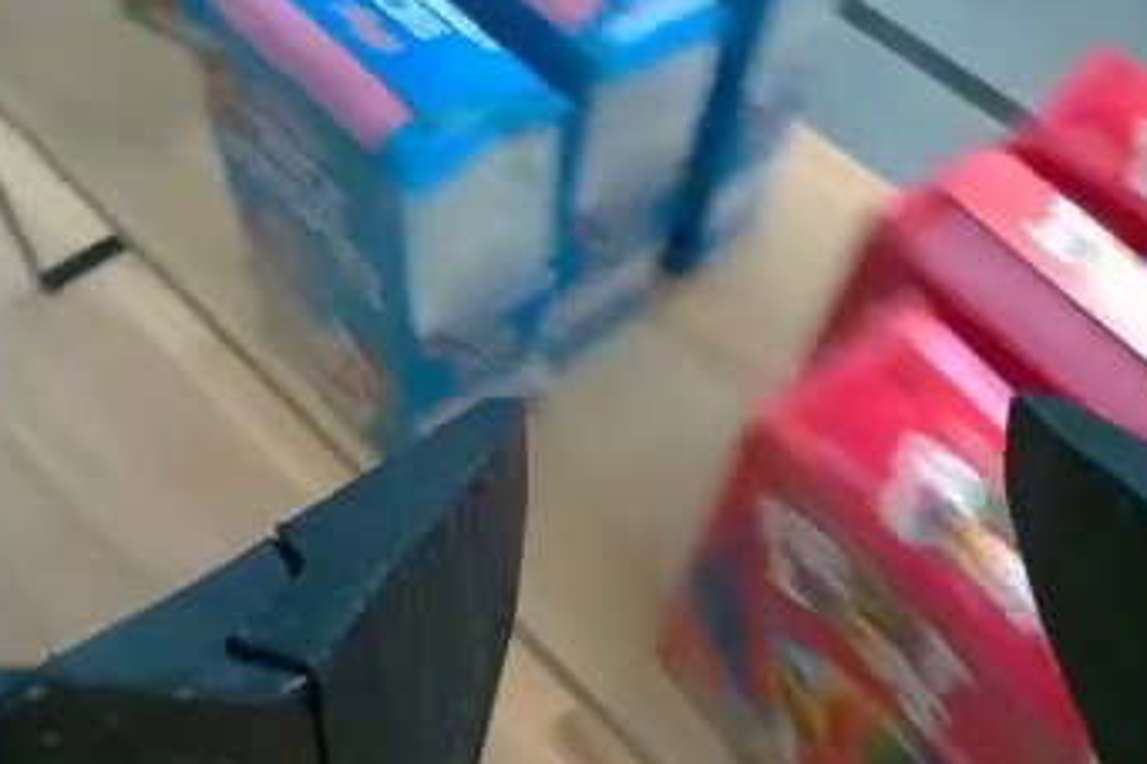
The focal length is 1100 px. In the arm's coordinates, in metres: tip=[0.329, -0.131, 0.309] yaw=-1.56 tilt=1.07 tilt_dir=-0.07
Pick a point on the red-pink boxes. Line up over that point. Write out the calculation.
Red-pink boxes: at (919, 493)
Where the gripper would land: below the picture
Gap right in the picture ≈ 0.033 m
Gap up in the picture ≈ 0.023 m
Picture right, in the arm's axes = (cos(yaw), sin(yaw)) = (cos(-1.56), sin(-1.56)) = (0.011, -1.000)
Picture up, in the arm's axes = (-sin(yaw), cos(yaw)) = (1.000, 0.011)
Move = gap right × picture right + gap up × picture up = 0.033 × (0.011, -1.000) + 0.023 × (1.000, 0.011) = (0.023, -0.033) m
Target = tip + move = (0.329, -0.131) + (0.023, -0.033) = (0.352, -0.164) m
Distance to move = √(0.023² + (-0.033)²) = 0.040 m
Lined up already (within 0.02 m)? 0.040 ≥ 0.02, so no
